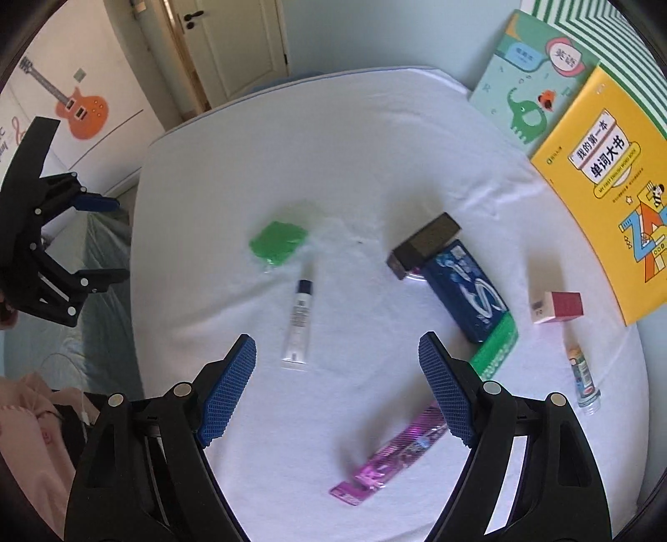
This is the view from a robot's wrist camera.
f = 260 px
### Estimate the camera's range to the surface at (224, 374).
8.0 cm

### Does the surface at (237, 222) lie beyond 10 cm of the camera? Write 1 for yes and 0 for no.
1

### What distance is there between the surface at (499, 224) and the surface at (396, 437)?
25.0 cm

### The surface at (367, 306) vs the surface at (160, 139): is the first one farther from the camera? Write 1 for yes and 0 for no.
0

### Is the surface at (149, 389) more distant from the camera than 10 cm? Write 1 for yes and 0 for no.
1

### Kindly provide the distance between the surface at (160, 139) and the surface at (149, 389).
45.0 cm

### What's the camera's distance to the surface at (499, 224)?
25.4 cm

